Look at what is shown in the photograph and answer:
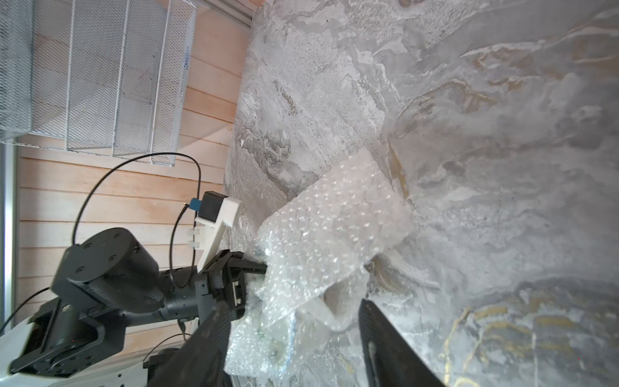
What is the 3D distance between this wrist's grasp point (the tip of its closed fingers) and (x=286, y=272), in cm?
9.3

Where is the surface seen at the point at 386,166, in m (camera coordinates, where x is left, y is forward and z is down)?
(-0.083, 0.201, -0.021)

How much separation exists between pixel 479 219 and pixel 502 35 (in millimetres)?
111

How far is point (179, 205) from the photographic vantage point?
659 millimetres

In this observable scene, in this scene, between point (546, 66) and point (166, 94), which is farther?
point (166, 94)

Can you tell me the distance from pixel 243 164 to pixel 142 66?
0.299 meters

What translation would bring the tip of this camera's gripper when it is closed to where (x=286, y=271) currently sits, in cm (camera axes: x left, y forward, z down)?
(1.0, 9.2, 1.4)

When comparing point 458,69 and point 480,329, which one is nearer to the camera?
point 480,329

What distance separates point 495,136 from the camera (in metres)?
0.138

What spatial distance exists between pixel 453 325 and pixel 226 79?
67.4cm

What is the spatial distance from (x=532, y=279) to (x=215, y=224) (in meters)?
0.275

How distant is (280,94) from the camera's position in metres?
0.391

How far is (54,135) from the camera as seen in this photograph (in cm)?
44.8

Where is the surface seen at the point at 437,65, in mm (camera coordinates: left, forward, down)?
(-111, 170, -92)

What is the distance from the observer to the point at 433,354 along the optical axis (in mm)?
156

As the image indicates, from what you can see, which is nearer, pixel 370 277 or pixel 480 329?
pixel 480 329

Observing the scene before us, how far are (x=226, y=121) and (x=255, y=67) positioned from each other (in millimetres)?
196

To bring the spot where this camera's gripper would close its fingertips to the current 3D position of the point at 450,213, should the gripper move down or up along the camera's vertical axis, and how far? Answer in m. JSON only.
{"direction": "up", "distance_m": 0.036}

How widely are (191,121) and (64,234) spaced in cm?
40.6

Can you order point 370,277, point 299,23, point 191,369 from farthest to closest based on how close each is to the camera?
point 299,23, point 370,277, point 191,369

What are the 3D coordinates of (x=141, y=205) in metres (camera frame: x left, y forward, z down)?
(0.437, 0.607, 0.039)

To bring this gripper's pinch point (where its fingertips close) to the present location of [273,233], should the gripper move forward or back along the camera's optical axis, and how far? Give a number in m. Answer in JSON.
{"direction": "forward", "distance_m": 0.113}

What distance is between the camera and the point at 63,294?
0.686 ft

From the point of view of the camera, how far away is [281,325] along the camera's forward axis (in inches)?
7.63

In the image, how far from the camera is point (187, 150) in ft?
2.041

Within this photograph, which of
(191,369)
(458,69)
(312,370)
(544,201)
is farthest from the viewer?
(312,370)

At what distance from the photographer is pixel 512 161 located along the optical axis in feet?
0.428
